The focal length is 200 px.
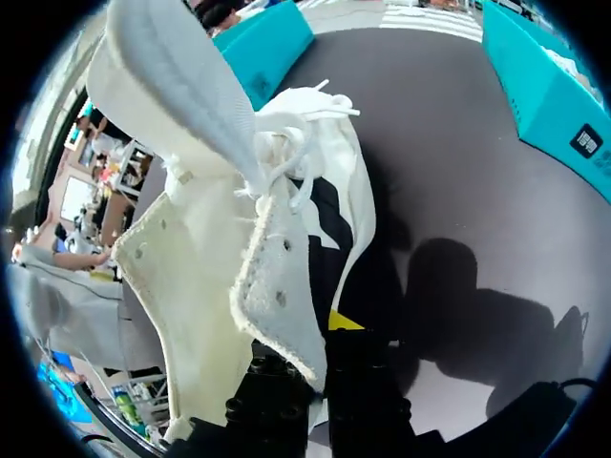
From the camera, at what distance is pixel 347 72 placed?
25.6cm

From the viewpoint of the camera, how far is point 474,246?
153 millimetres

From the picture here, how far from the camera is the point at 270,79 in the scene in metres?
0.28

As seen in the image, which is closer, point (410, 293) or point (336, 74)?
point (410, 293)

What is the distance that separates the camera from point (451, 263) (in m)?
0.16

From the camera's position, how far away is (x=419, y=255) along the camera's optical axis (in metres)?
0.17

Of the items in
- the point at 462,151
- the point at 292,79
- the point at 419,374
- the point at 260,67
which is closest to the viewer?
the point at 419,374

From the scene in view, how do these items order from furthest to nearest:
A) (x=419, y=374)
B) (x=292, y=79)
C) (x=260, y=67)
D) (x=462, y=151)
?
(x=292, y=79) → (x=260, y=67) → (x=462, y=151) → (x=419, y=374)

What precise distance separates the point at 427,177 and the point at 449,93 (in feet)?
0.50

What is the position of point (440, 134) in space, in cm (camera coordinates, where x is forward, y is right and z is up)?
(18.4, 14.3, 11.9)

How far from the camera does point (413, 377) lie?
14.7cm

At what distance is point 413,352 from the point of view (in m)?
0.15

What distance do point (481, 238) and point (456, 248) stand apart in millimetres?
31

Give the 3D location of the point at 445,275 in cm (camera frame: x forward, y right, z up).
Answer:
(16.0, 11.9, -3.8)

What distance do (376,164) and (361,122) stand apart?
0.07 meters

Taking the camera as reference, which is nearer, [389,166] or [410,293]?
[410,293]

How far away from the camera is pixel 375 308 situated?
18.0 centimetres

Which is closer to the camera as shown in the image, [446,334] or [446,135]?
[446,334]

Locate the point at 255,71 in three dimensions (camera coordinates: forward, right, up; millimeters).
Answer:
(246, -108, 279)

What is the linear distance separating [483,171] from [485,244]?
82 mm

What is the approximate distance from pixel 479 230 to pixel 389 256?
3.95 inches

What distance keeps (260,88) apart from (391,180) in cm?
27.9

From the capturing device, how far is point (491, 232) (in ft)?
0.48
